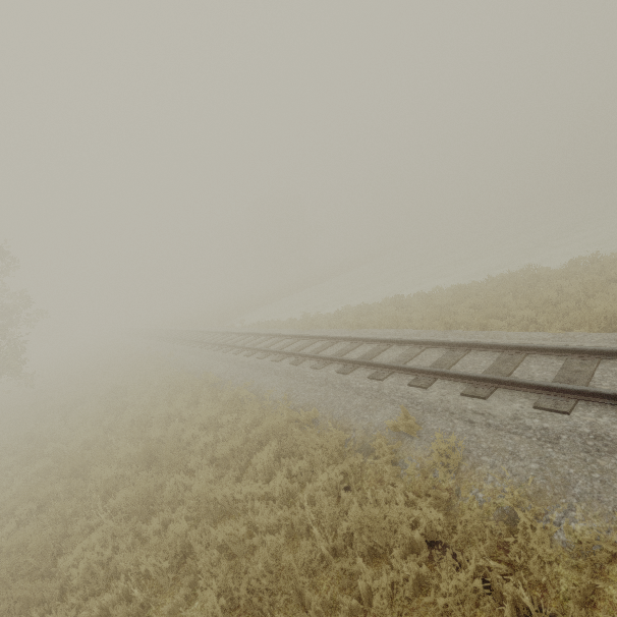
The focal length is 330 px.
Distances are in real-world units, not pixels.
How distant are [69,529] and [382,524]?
6.09 m

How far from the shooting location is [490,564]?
3687 millimetres

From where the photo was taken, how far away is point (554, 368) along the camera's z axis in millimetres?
6212

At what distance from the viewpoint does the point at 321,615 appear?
387 centimetres

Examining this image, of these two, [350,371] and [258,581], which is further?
[350,371]

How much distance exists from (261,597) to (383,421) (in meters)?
3.41

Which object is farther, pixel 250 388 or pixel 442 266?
pixel 442 266

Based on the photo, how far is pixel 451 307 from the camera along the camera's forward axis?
1274cm

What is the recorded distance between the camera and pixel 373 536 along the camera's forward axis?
4.20 meters

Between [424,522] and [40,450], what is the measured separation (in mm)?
12456

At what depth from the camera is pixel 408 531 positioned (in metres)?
4.22

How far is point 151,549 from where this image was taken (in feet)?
16.4

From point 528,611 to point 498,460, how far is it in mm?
1667

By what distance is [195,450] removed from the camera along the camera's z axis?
788cm

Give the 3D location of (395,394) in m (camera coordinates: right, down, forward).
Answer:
(1.91, 1.89, 7.15)

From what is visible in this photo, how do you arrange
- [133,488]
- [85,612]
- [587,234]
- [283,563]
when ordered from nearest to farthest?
[283,563]
[85,612]
[133,488]
[587,234]

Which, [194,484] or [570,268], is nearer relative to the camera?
[194,484]

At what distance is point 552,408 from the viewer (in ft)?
16.6

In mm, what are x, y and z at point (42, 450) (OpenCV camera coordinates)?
(-8756, 4674, 10832)

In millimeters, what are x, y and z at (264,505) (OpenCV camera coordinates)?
(-730, 3256, 5410)

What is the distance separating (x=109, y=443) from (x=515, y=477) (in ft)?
37.3

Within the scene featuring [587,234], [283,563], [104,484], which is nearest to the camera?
[283,563]

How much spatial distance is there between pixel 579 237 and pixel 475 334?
21802 mm
